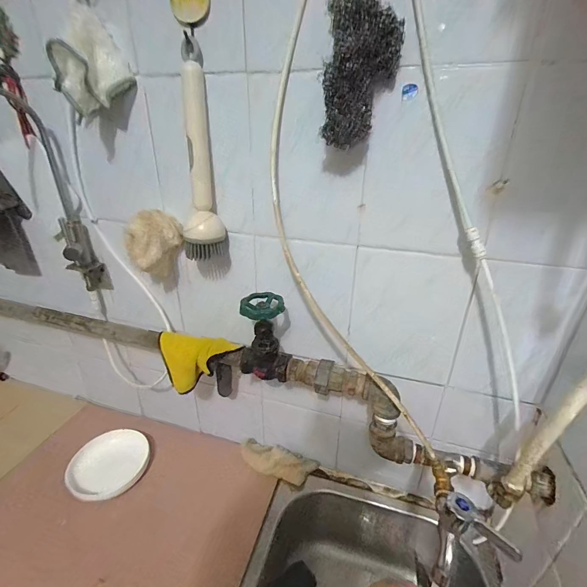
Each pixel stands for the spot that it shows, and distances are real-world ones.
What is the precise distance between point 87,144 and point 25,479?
65.0 centimetres

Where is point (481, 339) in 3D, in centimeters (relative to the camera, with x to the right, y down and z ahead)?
(25.5, 6.3, 45.3)

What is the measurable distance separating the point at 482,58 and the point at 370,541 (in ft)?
2.681

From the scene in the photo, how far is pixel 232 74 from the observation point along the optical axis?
0.409 metres

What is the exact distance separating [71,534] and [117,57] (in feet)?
2.441

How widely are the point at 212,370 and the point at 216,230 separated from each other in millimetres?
215

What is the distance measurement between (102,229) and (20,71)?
24.7cm

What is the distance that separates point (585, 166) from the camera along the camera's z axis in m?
0.344

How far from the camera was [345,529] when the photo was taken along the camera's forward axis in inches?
26.80

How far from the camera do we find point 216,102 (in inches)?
16.88

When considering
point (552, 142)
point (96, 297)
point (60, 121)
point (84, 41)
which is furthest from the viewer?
point (96, 297)

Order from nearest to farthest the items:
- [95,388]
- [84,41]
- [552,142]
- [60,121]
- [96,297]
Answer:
[552,142] → [84,41] → [60,121] → [96,297] → [95,388]

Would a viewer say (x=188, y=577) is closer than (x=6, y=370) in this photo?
Yes

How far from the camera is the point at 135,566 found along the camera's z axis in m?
0.527

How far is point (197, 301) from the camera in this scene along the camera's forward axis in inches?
23.34

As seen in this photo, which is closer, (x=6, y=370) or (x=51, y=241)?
(x=51, y=241)

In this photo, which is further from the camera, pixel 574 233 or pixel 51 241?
pixel 51 241

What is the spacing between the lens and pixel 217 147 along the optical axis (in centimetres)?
45.4

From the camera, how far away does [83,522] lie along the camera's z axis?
0.584 meters

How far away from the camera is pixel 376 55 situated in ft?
1.071

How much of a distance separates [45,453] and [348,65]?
35.13 inches

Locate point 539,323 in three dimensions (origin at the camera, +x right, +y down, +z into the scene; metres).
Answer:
(0.308, 0.038, 0.418)

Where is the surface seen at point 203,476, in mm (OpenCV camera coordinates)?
(-178, 364, 663)
